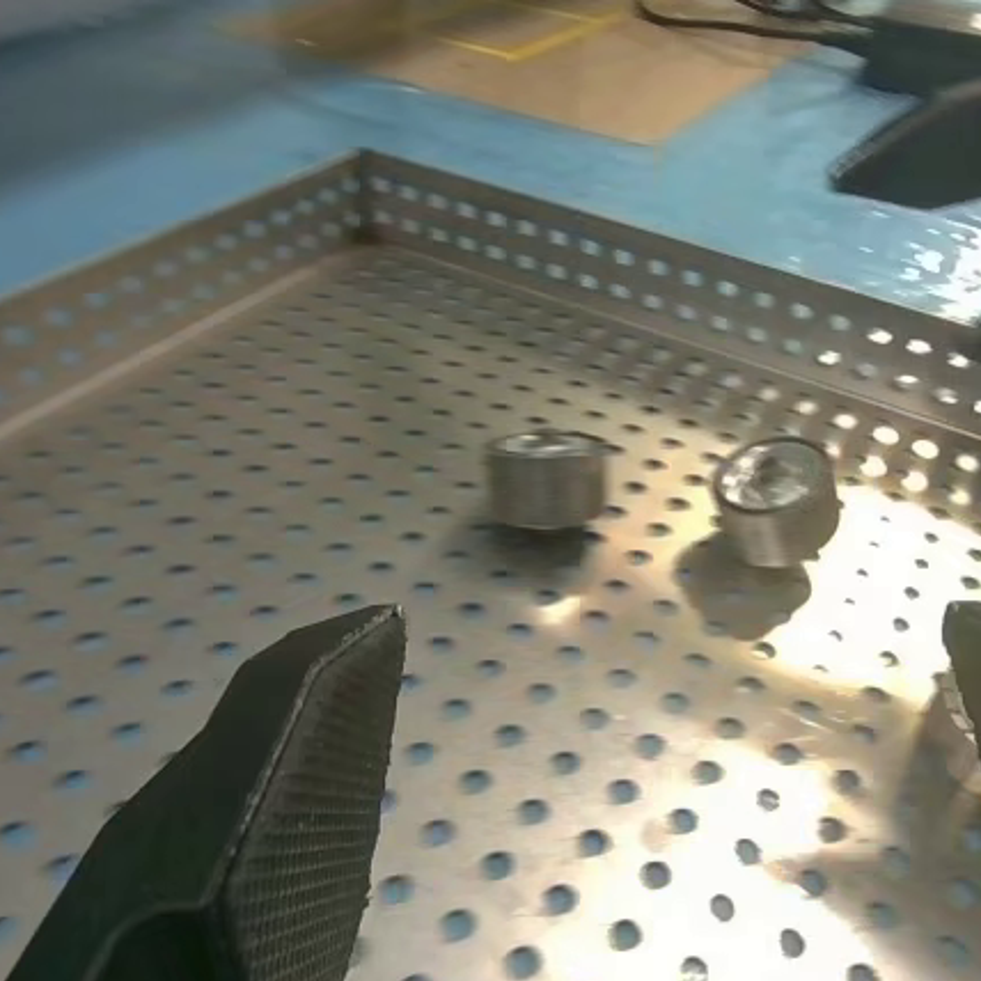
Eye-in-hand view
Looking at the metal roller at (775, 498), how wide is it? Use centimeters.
The width across the metal roller at (775, 498) works out to 3.3 centimeters.
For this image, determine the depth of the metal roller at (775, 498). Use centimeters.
The photo places the metal roller at (775, 498) at a depth of 25.0 centimeters.
